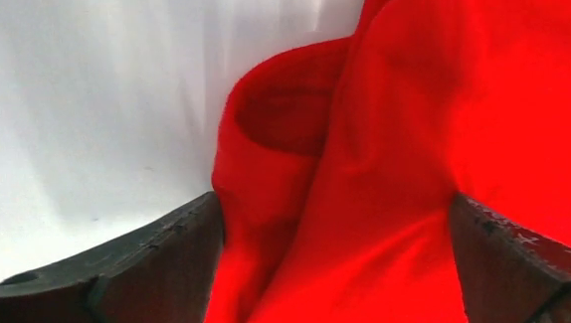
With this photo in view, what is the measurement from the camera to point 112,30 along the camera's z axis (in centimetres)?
12.5

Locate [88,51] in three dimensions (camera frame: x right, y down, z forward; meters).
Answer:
(-0.055, -0.031, 0.126)

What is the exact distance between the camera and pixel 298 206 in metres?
0.142

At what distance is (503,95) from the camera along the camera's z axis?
0.132m

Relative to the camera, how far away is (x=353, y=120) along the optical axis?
0.418 ft

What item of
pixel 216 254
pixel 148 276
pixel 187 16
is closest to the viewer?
pixel 148 276

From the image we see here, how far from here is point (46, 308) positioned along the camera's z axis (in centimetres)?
6.6

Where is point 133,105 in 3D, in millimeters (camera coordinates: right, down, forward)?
(-46, -17, 136)

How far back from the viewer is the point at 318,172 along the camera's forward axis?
0.134m

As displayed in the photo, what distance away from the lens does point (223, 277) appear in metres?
0.154

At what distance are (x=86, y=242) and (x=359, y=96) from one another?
0.350 ft

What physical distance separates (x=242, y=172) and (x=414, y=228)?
60mm

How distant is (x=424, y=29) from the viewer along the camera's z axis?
0.381 feet

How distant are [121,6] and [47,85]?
0.032 metres

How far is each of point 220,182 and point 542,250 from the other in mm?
97

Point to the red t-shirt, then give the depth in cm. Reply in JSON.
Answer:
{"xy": [532, 123], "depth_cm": 13.9}

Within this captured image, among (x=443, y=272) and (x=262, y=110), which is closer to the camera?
(x=262, y=110)
